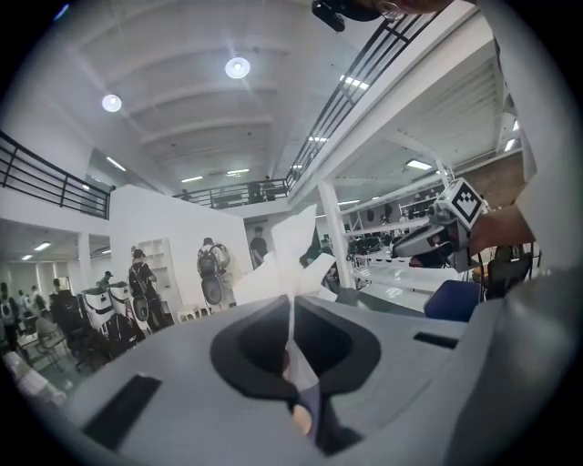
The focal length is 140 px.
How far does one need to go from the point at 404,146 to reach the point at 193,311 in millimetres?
4835

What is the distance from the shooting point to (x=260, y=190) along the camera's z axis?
524.1 centimetres

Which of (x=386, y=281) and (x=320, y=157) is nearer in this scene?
(x=386, y=281)

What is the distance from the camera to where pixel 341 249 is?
8.973 ft

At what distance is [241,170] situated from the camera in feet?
24.11

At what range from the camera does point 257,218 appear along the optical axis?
510.3 cm

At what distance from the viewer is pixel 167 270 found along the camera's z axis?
2375 mm

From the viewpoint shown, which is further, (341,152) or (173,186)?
(173,186)

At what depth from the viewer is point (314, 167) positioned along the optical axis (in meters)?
2.79

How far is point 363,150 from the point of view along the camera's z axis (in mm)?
1805

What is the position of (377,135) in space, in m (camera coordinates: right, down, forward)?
(1.165, -1.250, 1.423)

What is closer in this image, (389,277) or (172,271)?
(389,277)

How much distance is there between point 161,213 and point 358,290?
15.399 feet

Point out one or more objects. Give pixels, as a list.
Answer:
- tissue (290, 258)

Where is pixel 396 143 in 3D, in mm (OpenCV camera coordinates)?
(1757, -1414, 1693)

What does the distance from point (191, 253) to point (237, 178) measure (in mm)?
6406

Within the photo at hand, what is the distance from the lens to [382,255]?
6.210ft

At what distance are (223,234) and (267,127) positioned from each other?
15.654ft
